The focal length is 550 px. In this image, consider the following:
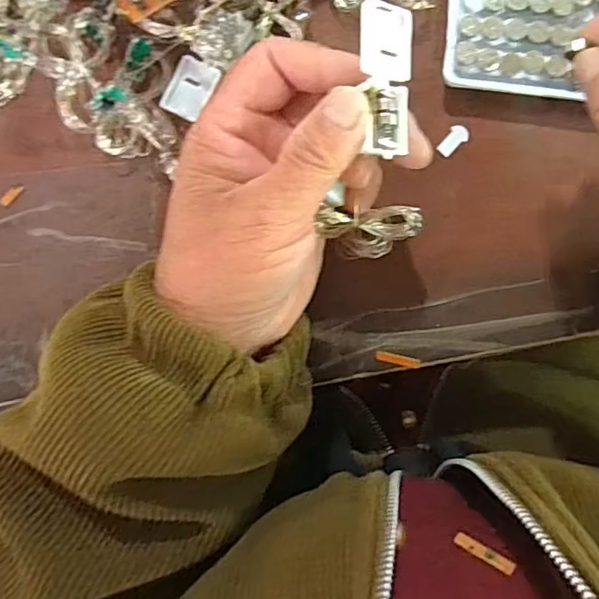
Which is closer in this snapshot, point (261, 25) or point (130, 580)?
point (130, 580)

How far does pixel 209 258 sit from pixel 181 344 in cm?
3.1

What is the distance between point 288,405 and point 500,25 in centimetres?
20.0

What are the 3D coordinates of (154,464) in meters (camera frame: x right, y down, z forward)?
(-0.044, 0.050, 0.201)

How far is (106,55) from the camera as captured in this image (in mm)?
266

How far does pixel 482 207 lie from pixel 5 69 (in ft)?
0.750

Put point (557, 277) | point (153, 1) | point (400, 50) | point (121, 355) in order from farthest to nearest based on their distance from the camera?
point (557, 277)
point (153, 1)
point (121, 355)
point (400, 50)

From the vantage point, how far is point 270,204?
0.186 meters

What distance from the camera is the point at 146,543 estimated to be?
226 mm

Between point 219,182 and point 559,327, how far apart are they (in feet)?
0.589

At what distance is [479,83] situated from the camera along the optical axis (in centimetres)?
24.8

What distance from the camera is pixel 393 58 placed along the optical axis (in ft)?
0.626

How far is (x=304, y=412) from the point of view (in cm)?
24.7

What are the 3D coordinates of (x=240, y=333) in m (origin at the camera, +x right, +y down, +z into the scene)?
(-0.019, 0.010, 0.211)

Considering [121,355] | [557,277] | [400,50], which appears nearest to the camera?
[400,50]

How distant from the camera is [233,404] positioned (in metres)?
0.206

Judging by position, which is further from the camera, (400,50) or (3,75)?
(3,75)

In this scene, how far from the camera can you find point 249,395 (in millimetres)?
208

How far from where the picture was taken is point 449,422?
1.093 feet

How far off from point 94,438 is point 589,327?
0.218m

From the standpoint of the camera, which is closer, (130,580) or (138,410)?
(138,410)

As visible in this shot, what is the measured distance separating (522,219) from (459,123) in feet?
0.191

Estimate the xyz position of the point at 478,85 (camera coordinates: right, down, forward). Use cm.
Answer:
(8.8, -10.5, 24.8)
